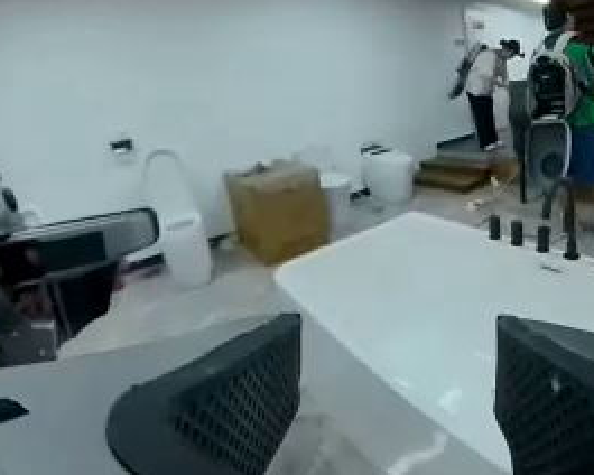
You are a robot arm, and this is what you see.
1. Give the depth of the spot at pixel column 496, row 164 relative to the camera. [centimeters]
I'd say 327.7 centimeters.
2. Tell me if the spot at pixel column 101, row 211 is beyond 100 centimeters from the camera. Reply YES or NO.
YES
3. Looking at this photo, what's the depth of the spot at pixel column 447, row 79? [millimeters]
I'd estimate 4041 millimeters.
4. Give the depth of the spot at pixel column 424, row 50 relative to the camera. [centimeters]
About 374.7 centimeters.
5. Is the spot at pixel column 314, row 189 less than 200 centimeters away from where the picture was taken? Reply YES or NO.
NO
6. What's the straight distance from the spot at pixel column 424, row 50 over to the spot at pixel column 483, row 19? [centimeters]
It comes to 146.6 centimeters.
